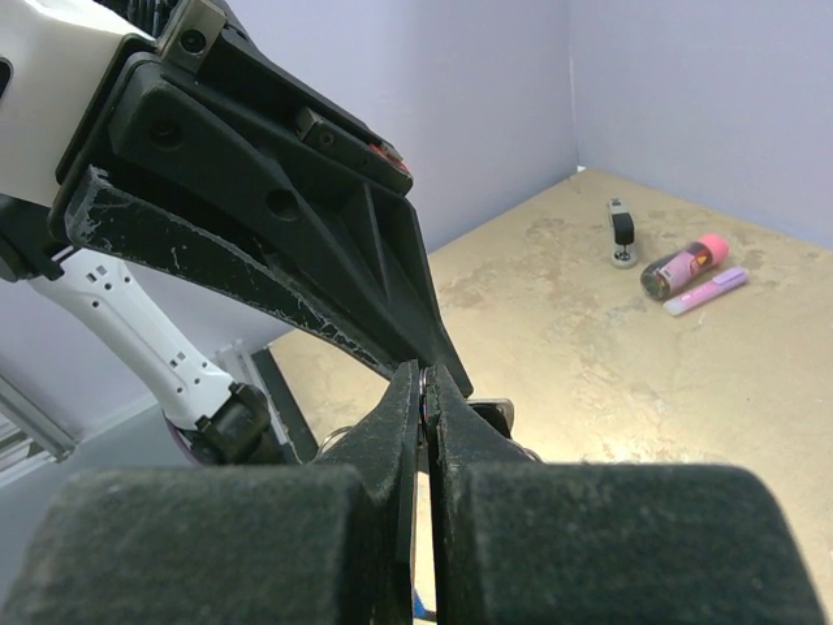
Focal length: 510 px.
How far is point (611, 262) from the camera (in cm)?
78.0
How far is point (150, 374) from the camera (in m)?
0.480
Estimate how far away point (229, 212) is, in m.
0.136
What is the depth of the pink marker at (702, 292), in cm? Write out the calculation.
Physical size ≈ 12.2 cm
Endpoints: (667, 311), (746, 271)
Size in pixels = √((746 − 667)² + (311 − 271)²) = 89 px
Distance = focal length × physical size / size in pixels = 510 × 12.2 / 89 = 69.9 cm
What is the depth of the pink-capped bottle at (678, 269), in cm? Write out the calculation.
Physical size ≈ 13.2 cm
Endpoints: (643, 288), (726, 245)
Size in pixels = √((726 − 643)² + (288 − 245)²) = 93 px
Distance = focal length × physical size / size in pixels = 510 × 13.2 / 93 = 72.4 cm
